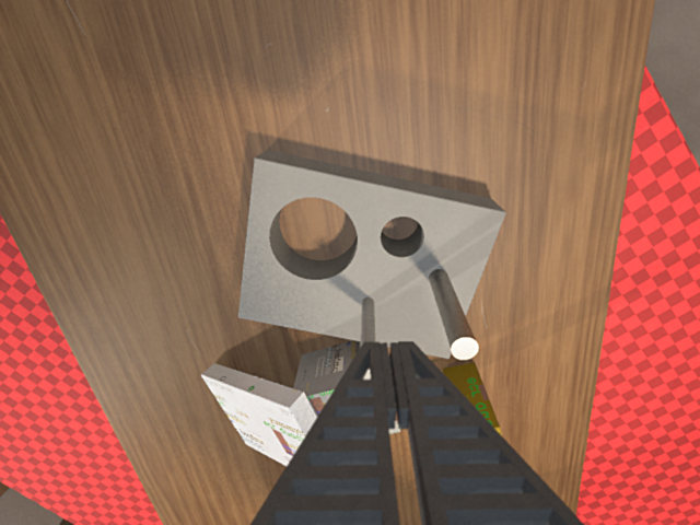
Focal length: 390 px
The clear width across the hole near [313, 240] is 5.2 centimeters.
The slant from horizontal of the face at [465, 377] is 90 deg.
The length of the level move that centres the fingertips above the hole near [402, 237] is 2.0 centimeters.
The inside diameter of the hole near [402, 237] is 2.5 centimeters.
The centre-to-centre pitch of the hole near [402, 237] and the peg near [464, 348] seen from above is 3.4 centimeters.
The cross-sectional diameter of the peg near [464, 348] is 1.2 centimeters.
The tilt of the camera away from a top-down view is 25 deg.
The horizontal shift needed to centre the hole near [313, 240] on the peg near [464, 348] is 7.8 centimeters.
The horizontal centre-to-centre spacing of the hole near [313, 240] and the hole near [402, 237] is 5.2 centimeters.
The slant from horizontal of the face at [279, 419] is 35 deg.
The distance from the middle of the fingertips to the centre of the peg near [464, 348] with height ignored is 5.5 centimeters.
